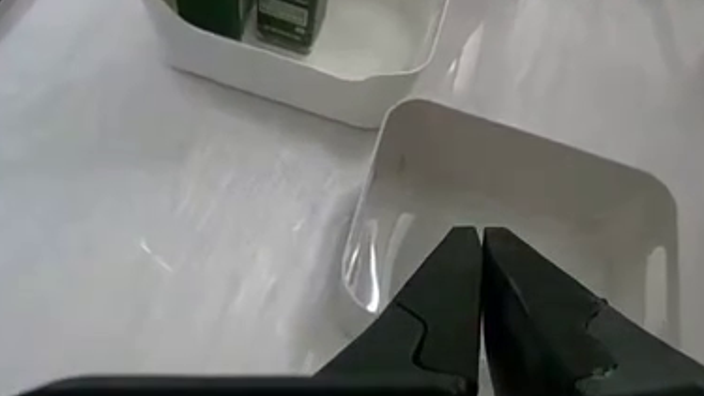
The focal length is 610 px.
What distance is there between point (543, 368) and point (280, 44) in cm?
41.6

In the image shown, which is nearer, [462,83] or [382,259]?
[382,259]

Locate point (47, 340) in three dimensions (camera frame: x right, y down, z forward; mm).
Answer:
(-164, 77, 361)

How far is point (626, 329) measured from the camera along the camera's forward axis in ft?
0.22

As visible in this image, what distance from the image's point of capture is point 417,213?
1.383 feet

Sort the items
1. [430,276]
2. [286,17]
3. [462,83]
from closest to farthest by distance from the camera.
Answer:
[430,276] → [286,17] → [462,83]

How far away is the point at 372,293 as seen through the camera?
1.287 feet

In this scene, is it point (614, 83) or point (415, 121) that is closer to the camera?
point (415, 121)

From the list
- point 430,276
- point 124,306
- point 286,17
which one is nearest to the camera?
point 430,276

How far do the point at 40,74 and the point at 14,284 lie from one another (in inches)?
5.73

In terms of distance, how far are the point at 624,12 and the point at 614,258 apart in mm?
276

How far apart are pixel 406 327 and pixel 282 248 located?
33.5 cm

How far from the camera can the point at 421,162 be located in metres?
0.41

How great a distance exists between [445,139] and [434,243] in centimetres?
7.2

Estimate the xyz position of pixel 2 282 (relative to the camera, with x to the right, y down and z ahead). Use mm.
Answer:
(-194, 46, 370)

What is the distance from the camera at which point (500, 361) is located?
87 millimetres

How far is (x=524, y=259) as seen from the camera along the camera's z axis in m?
0.09

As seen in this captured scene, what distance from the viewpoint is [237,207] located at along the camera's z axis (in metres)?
0.41

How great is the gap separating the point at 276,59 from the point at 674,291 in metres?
0.28

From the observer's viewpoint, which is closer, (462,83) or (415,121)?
(415,121)

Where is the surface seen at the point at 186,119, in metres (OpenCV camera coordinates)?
(-0.111, -0.055, 0.431)

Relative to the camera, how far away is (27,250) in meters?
0.38

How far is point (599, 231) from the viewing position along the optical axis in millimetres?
420
